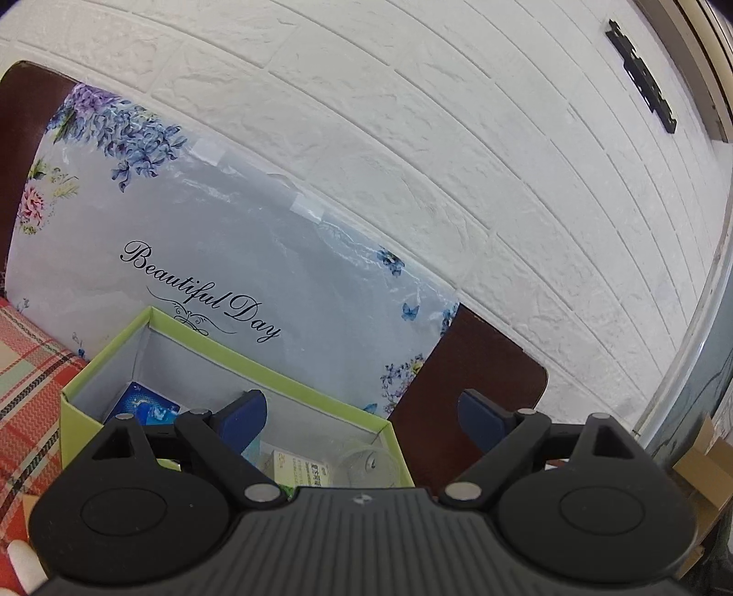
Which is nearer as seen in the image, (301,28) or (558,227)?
(301,28)

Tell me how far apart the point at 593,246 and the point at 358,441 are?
42.3cm

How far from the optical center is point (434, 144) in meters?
0.322

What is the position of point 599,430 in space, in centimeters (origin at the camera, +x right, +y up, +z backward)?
(7.2, -3.6, -7.9)

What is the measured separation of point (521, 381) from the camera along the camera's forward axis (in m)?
0.419

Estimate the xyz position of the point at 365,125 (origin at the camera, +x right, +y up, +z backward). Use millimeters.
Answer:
(4, 183, -303)

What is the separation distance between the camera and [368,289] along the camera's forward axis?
0.328 metres

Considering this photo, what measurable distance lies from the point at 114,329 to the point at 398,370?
30.8 cm

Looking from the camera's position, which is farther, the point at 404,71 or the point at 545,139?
the point at 545,139

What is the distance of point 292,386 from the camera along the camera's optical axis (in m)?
0.330

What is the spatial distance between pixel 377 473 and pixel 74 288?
1.224 feet

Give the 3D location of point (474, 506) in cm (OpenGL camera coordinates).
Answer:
(2.2, -3.8, -5.5)

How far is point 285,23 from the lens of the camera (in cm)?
24.7

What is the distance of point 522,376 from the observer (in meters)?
0.416

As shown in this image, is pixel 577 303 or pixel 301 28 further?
pixel 577 303

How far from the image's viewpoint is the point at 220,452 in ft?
0.243

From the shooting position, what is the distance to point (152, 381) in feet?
0.985

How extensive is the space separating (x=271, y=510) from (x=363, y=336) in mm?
288

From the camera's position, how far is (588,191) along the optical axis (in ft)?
1.252

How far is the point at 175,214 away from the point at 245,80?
0.148 m

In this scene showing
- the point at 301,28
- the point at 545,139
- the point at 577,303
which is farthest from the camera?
the point at 577,303

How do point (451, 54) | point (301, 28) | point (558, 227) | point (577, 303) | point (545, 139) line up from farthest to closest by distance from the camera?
point (577, 303)
point (558, 227)
point (545, 139)
point (451, 54)
point (301, 28)

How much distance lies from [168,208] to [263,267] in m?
0.106
